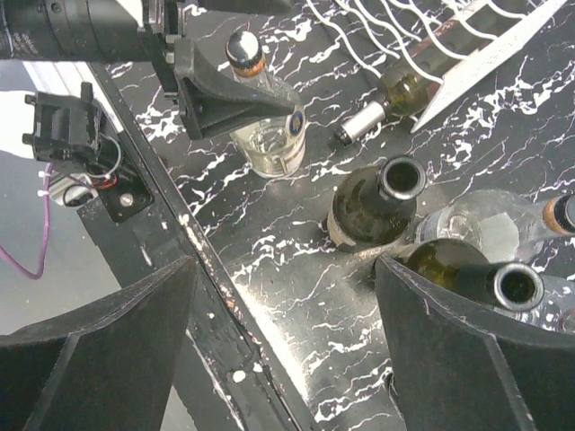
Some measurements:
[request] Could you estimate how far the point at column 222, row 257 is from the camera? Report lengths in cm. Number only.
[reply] 50.8
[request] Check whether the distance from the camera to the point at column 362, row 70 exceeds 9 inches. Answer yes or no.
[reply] yes
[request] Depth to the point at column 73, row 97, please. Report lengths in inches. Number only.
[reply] 16.4
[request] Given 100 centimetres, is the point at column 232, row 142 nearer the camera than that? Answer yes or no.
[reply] yes
